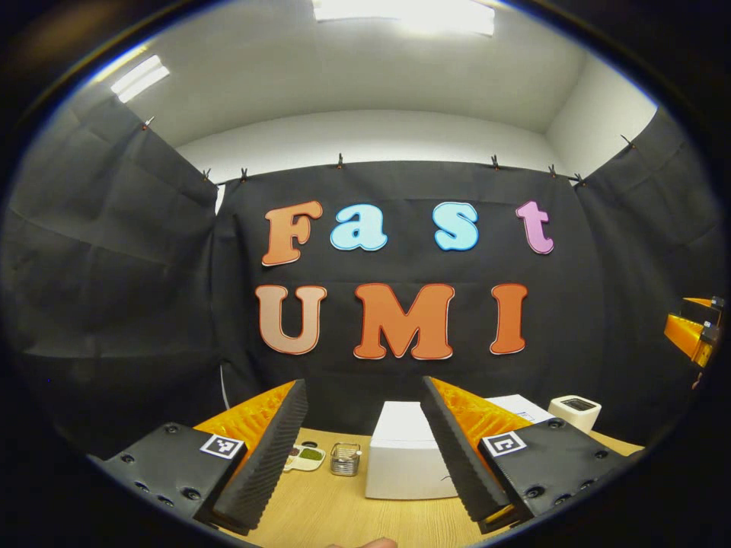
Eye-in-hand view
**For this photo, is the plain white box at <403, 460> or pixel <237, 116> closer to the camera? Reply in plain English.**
The plain white box at <403, 460> is closest.

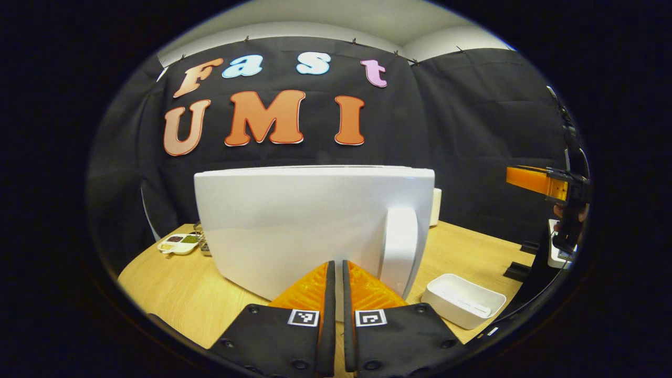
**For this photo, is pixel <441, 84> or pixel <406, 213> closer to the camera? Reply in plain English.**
Pixel <406, 213> is closest.

